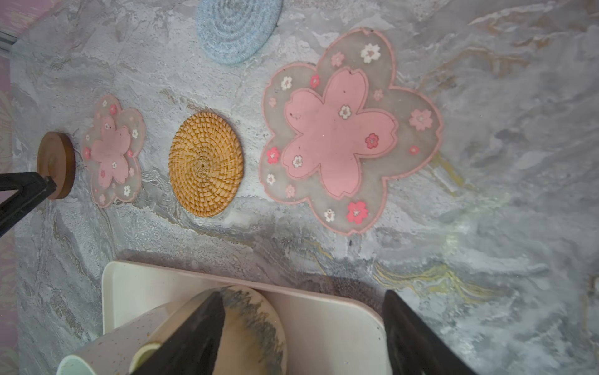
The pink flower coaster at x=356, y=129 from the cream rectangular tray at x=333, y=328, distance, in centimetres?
15.7 centimetres
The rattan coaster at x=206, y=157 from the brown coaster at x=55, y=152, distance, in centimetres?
34.5 centimetres
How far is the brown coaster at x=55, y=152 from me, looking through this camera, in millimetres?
361 millimetres
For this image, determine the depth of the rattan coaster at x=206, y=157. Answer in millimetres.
232 millimetres
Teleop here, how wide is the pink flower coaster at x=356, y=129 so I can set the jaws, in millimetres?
144 millimetres
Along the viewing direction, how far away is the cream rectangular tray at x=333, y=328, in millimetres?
178 millimetres
